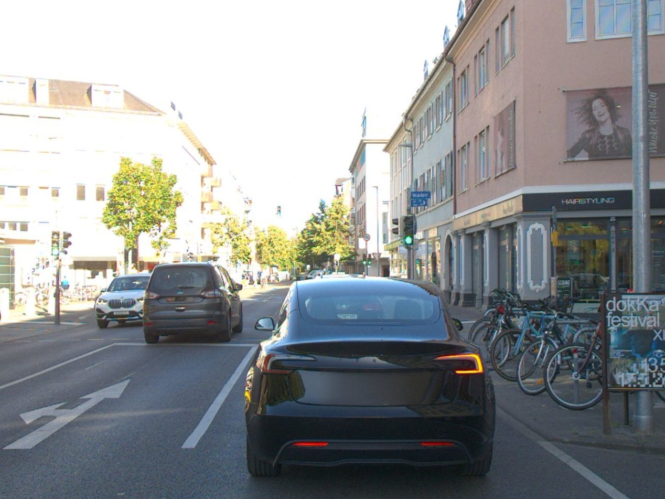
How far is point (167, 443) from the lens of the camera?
7620 millimetres

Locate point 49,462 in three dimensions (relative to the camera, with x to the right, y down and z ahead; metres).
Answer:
(-2.30, 1.64, 6.86)

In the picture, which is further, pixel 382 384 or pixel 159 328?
pixel 159 328

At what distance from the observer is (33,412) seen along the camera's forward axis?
9314 millimetres

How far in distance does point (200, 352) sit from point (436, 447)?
11155 millimetres

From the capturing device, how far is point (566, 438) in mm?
7726

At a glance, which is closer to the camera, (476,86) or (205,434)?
(205,434)

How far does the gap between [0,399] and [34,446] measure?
3595 millimetres

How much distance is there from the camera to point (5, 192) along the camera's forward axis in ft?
257

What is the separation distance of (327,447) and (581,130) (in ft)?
74.9

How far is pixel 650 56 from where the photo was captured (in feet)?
26.0

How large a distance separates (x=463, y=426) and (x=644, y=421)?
3.13 metres

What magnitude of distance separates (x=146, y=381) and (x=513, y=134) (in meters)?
19.2

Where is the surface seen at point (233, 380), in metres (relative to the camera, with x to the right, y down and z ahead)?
(-1.42, 1.78, 12.04)

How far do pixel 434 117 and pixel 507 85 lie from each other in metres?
16.5

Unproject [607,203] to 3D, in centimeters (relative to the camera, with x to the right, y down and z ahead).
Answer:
(842, -133, 2590)

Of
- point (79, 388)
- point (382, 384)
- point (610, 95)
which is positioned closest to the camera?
point (382, 384)

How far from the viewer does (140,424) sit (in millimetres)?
8603

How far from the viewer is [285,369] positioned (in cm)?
563

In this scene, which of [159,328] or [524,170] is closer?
[159,328]

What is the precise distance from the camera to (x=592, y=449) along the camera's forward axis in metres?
7.22

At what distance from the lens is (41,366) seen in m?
14.6

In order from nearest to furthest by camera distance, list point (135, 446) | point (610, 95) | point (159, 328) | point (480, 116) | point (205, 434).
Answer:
point (135, 446) < point (205, 434) < point (159, 328) < point (610, 95) < point (480, 116)
